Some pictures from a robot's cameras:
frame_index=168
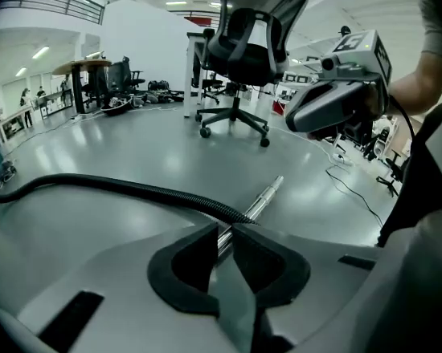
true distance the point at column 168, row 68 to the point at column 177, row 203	436.1 cm
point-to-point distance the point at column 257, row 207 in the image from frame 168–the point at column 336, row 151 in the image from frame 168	142.7 cm
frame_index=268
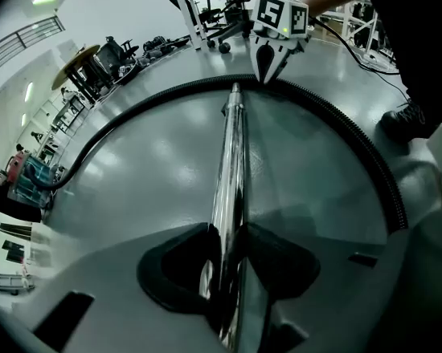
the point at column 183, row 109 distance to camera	33.1 cm
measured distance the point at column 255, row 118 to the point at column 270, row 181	14.7 cm
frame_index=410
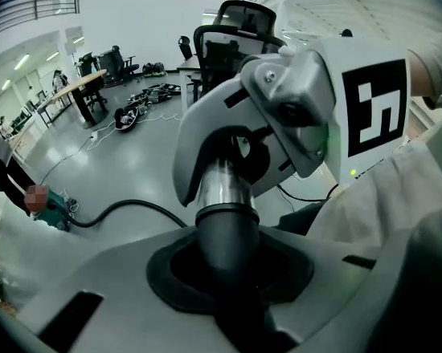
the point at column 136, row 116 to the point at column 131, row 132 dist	25.8 cm
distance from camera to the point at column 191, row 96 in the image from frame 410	203.4 cm
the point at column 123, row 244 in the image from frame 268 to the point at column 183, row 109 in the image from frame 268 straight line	38.7 cm
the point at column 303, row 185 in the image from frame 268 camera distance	16.7 cm
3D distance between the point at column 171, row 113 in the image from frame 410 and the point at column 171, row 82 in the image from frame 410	165.8 cm
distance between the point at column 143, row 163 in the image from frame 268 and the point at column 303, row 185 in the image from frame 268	35.1 cm
